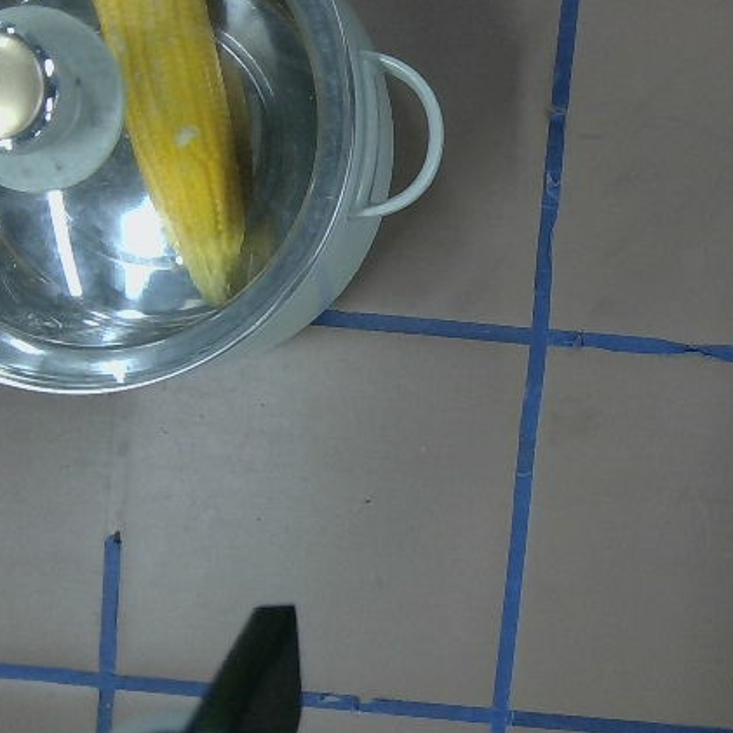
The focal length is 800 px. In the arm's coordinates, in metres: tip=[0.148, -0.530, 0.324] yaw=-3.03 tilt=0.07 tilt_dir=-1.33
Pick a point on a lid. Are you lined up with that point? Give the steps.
Lid: pixel (75, 274)
Going straight down, the gripper lands at: (506, 409)
Error right in the picture ≈ -0.213 m
Error up in the picture ≈ 0.081 m
Picture right, in the arm's axes = (cos(yaw), sin(yaw)) = (cos(-3.03), sin(-3.03)) = (-0.994, -0.111)
Picture up, in the arm's axes = (-sin(yaw), cos(yaw)) = (0.111, -0.994)
Move = error right · picture right + error up · picture up = -0.213 · (-0.994, -0.111) + 0.081 · (0.111, -0.994) = (0.221, -0.057) m
Target = tip + move = (0.148, -0.530) + (0.221, -0.057) = (0.369, -0.587) m
Length of the move = √(0.221² + (-0.057)²) = 0.228 m
Lined up (within 0.02 m)? 0.228 ≥ 0.02, so no
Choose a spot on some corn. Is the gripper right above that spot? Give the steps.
Corn: pixel (181, 134)
Going straight down, the gripper lands at: (506, 409)
Error right in the picture ≈ -0.153 m
Error up in the picture ≈ 0.145 m
Picture right, in the arm's axes = (cos(yaw), sin(yaw)) = (cos(-3.03), sin(-3.03)) = (-0.994, -0.111)
Picture up, in the arm's axes = (-sin(yaw), cos(yaw)) = (0.111, -0.994)
Move = error right · picture right + error up · picture up = -0.153 · (-0.994, -0.111) + 0.145 · (0.111, -0.994) = (0.168, -0.127) m
Target = tip + move = (0.148, -0.530) + (0.168, -0.127) = (0.316, -0.657) m
Length of the move = √(0.168² + (-0.127)²) = 0.211 m
Lined up (within 0.02 m)? 0.211 ≥ 0.02, so no
